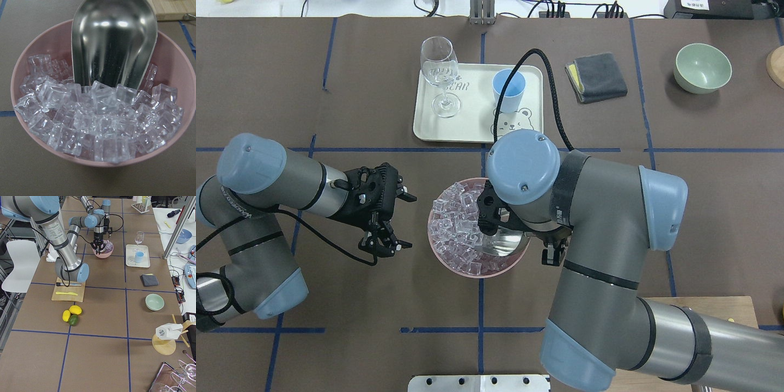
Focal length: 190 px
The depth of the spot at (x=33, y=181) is 240 millimeters.
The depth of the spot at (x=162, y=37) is 247 millimeters.
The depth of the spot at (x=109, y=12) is 217 millimeters.
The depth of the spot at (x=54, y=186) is 238 millimeters.
